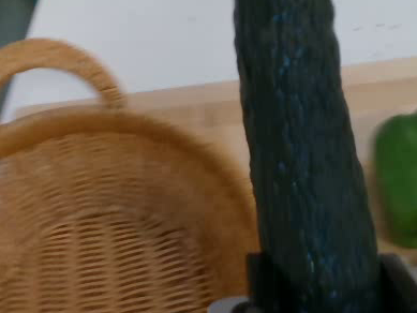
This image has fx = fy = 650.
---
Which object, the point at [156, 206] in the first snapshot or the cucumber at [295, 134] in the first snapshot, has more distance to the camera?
the point at [156, 206] in the first snapshot
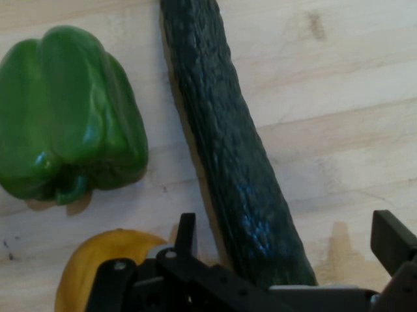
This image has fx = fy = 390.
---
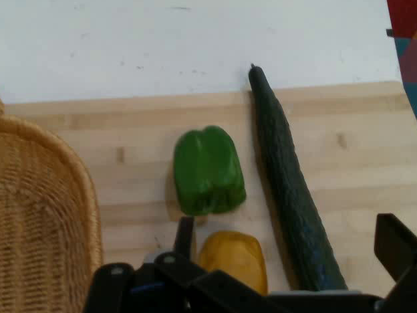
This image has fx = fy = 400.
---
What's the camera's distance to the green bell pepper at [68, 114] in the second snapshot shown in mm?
184 mm
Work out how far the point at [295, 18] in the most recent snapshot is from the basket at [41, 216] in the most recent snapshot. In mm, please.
422 mm
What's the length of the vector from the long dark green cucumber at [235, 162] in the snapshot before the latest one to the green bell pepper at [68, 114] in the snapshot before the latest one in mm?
86 mm
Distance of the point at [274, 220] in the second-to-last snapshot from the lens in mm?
202 mm
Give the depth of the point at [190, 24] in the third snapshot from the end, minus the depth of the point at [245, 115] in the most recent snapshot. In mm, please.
112 mm
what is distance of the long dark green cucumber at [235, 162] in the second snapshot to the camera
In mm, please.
210 mm
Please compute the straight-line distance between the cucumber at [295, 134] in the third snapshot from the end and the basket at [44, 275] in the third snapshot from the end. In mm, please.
343 mm
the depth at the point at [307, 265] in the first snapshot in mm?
156 mm
